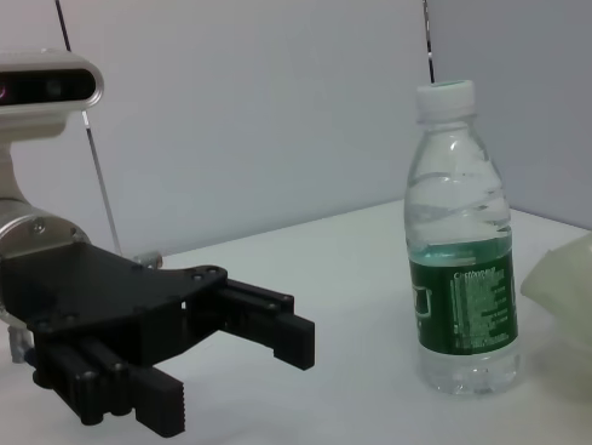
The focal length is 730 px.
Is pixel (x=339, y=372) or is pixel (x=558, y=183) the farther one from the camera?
pixel (x=558, y=183)
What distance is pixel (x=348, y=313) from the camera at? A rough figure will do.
57 centimeters
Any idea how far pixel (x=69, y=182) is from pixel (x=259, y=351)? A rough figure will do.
35 centimeters
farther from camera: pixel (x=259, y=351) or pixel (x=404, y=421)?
pixel (x=259, y=351)
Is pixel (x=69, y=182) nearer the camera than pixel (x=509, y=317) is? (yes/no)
no
